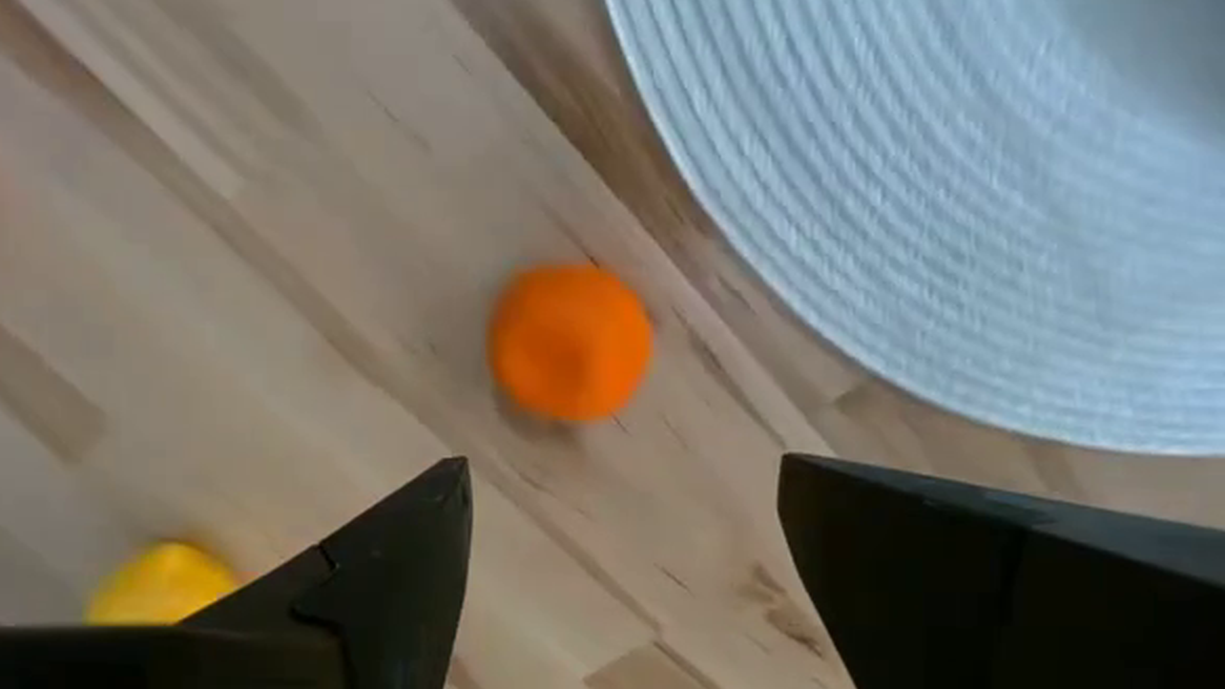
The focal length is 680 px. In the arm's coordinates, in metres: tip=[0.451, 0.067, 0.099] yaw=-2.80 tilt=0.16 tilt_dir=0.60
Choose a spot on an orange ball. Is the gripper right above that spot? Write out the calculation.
Orange ball: pixel (570, 343)
Going straight down, the gripper lands at: (652, 323)
Offset right in the picture: about -0.020 m
Offset up in the picture: about -0.003 m
Picture right, in the arm's axes = (cos(yaw), sin(yaw)) = (cos(-2.80), sin(-2.80)) = (-0.942, -0.335)
Picture up, in the arm's axes = (-sin(yaw), cos(yaw)) = (0.335, -0.942)
Move = offset right * picture right + offset up * picture up = -0.020 * (-0.942, -0.335) + (-0.003) * (0.335, -0.942) = (0.018, 0.010) m
New position = tip + move = (0.451, 0.067) + (0.018, 0.010) = (0.469, 0.077) m
Distance to move = sqrt(0.018^2 + 0.010^2) = 0.021 m
Lined up (within 0.02 m)? 0.021 >= 0.02, so no
